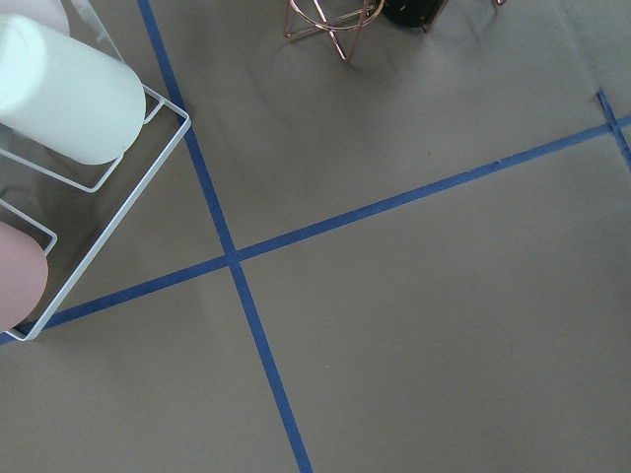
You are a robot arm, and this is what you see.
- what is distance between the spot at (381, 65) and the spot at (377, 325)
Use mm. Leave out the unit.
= 248
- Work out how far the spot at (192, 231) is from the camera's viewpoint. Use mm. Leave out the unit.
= 400
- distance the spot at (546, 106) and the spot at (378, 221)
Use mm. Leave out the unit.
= 211
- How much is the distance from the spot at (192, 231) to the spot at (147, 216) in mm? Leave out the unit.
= 41
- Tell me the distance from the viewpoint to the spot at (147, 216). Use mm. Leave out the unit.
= 398
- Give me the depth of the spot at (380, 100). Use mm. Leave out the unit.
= 438
